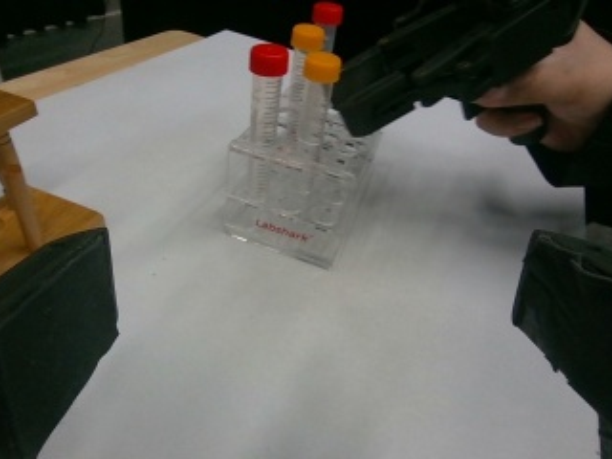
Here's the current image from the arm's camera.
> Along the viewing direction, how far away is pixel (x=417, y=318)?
It's about 263 mm away.
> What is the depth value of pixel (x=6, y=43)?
1862 mm or so.
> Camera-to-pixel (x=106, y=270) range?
It's roughly 78 mm from the lens.
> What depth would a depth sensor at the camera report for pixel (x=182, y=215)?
Around 297 mm.
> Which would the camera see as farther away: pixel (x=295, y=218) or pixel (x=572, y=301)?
Pixel (x=295, y=218) is the farther one.
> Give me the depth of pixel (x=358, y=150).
Somewhere near 275 mm.
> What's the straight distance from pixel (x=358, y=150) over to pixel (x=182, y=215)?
That's roughly 133 mm.
